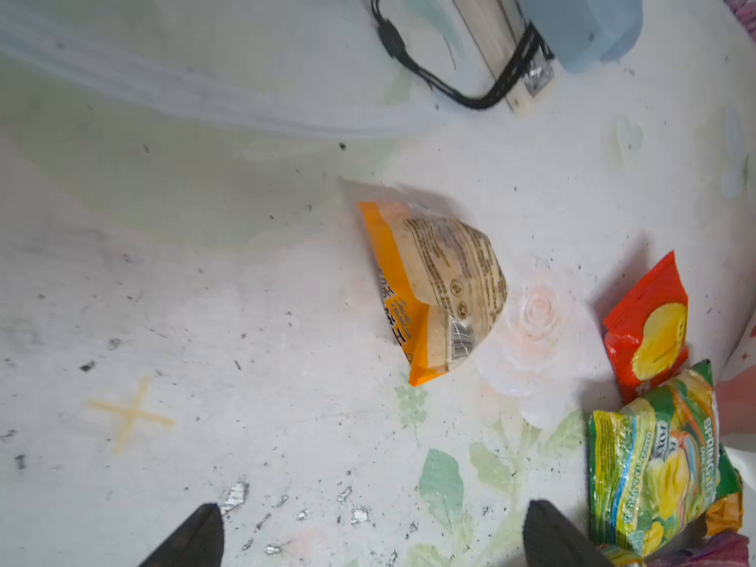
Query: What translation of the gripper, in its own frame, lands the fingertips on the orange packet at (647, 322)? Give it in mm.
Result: right: 202 mm, down: 38 mm, forward: 176 mm
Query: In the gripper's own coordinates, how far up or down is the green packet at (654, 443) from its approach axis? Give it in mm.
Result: down: 108 mm
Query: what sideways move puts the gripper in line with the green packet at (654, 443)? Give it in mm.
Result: right: 203 mm
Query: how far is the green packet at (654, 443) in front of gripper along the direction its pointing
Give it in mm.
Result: 135 mm
